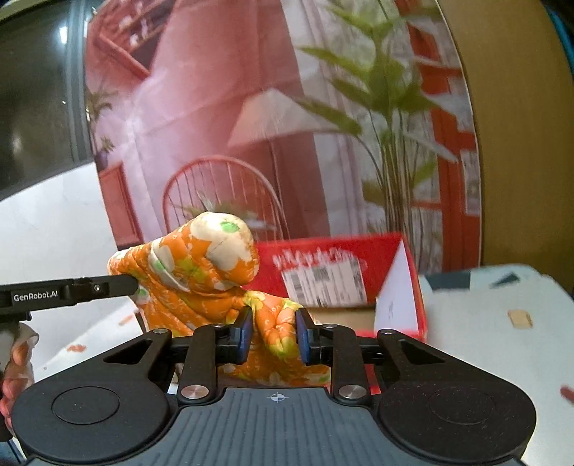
Q: Estimate the camera's range to the spot at pixel (251, 130).
A: Approx. 64.6 centimeters
Q: Tell me how far into the scene the spot at pixel (333, 180) sits, measured from the camera.
A: Approx. 62.6 centimeters
Q: Work out how far the spot at pixel (288, 437) is from the camera's viewpoint.
A: Approx. 4.3 centimeters
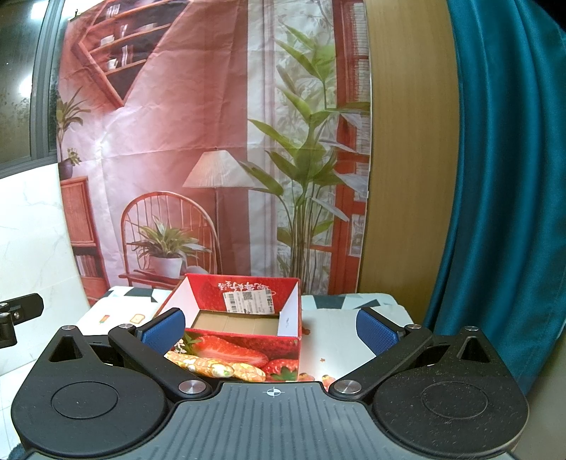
Q: Estimate the camera's range to the spot at pixel (87, 174).
A: Approx. 87.5 centimeters
Q: Tell me how far into the scene the spot at pixel (388, 301) sits, measured from the camera.
A: Approx. 79.4 centimeters
Q: Work out how far the spot at pixel (378, 303) is from the camera's viewpoint.
A: Approx. 79.5 centimeters
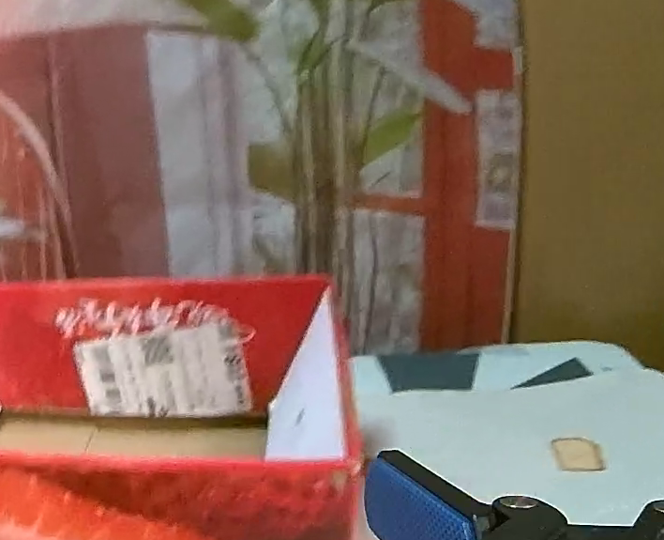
Q: Estimate the camera's range to the spot at pixel (620, 180).
A: Approx. 74.8 centimeters
Q: Tell me how far into the scene the spot at pixel (272, 38) sits, measured from the camera.
A: Approx. 71.5 centimeters
Q: Work out how far the spot at pixel (540, 256) is from the camera's viewpoint.
A: Approx. 80.5 centimeters
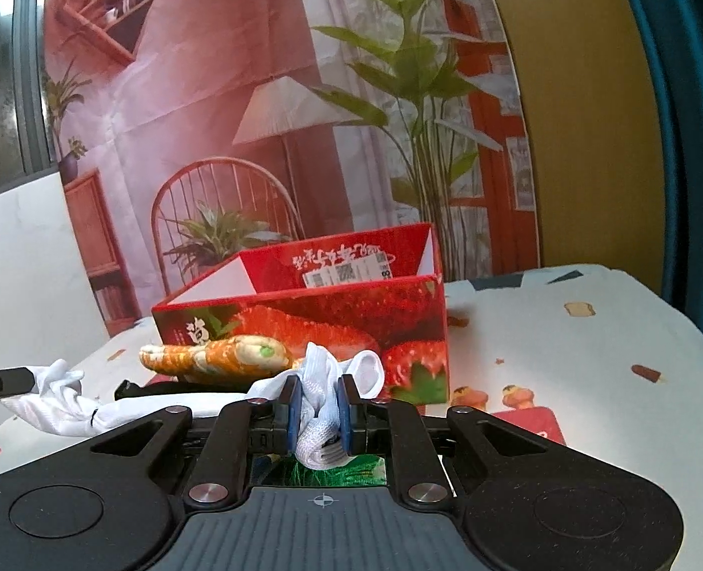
Q: Estimate the camera's range to the spot at pixel (428, 125).
A: Approx. 70.2 centimeters
Q: Tell me how far into the scene the spot at pixel (249, 241) sits, measured from the camera.
A: Approx. 85.8 centimeters
Q: Work out how far the spot at pixel (509, 43) is from the camera's viewpoint.
A: Approx. 59.9 centimeters
